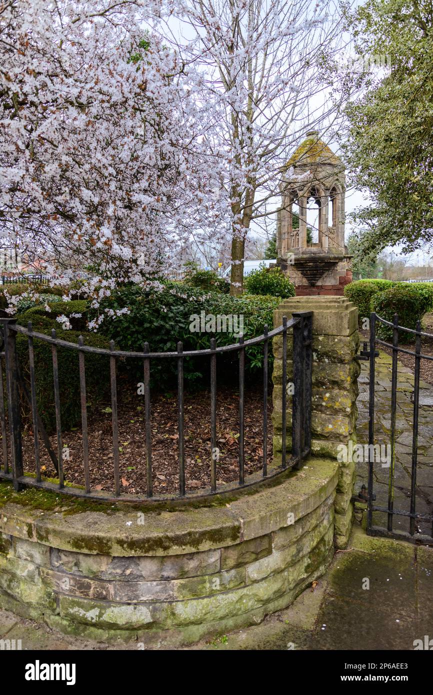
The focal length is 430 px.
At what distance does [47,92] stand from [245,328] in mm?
2841

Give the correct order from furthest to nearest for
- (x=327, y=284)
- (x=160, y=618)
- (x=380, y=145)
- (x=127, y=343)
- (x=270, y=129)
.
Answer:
(x=327, y=284)
(x=380, y=145)
(x=270, y=129)
(x=127, y=343)
(x=160, y=618)

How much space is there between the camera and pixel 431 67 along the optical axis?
7961 millimetres

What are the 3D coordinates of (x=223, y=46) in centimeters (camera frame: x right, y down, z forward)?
(7, -308, 436)

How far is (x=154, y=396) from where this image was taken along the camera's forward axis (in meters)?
4.92

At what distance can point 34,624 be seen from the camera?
2.29 metres

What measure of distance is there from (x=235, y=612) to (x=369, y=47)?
443 inches

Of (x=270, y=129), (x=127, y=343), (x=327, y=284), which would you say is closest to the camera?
(x=127, y=343)

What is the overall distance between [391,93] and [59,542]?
10.2m

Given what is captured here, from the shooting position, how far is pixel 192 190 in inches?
169

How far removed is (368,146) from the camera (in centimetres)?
916

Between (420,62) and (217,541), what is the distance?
10.2 metres

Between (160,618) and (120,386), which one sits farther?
(120,386)

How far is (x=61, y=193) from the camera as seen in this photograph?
3.63 meters

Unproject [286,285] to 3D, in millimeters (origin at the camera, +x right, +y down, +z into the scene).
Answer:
(1960, -1749, 11961)

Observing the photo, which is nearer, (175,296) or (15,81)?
(15,81)

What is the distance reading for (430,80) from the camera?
793 cm

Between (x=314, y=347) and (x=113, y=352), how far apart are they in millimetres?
1339

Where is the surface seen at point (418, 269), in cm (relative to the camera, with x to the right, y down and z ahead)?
(2885, -1112, 6088)

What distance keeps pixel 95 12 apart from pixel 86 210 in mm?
1516

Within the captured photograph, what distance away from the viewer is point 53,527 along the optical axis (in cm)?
212

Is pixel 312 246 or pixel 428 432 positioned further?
pixel 312 246

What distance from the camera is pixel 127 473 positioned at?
320 centimetres
